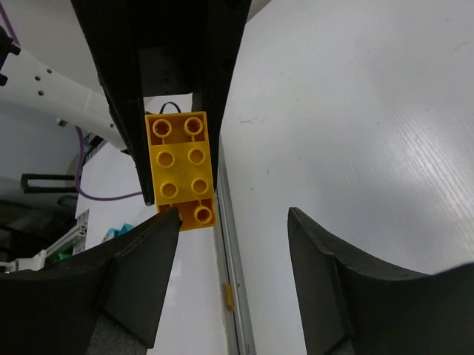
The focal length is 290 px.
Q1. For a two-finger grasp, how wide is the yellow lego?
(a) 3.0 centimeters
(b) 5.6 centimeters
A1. a

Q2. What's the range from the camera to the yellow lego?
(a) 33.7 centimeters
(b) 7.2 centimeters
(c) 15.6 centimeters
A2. c

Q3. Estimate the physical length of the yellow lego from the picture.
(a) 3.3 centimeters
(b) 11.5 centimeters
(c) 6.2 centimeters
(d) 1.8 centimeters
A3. c

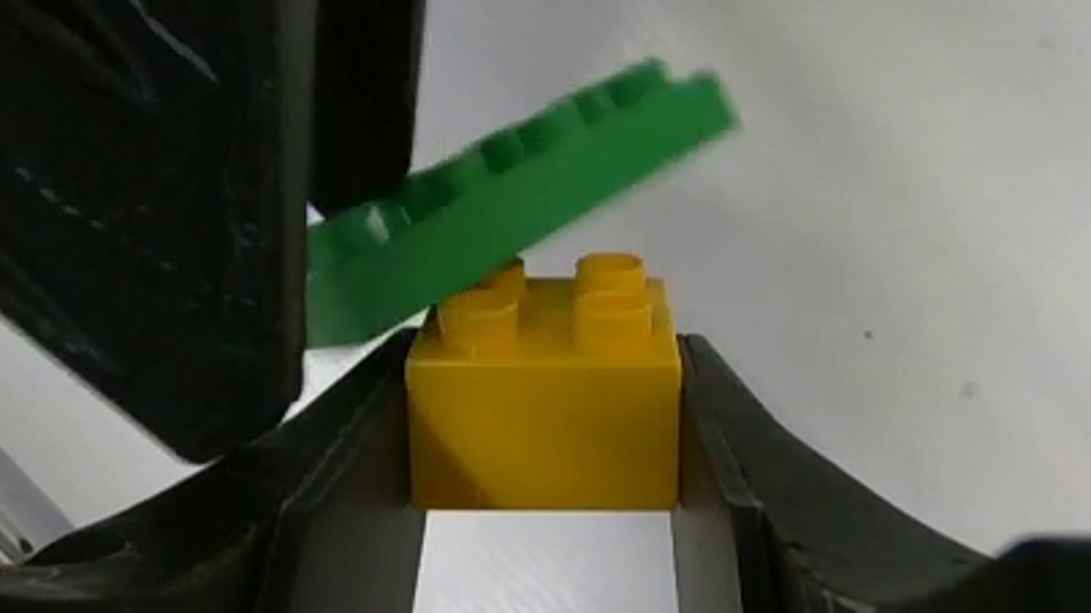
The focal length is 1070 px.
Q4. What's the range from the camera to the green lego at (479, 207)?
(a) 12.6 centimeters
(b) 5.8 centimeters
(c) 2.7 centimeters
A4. a

